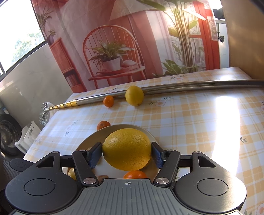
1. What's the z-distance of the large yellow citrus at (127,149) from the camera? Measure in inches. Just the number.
4.5
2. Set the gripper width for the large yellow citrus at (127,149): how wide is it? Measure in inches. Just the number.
2.0
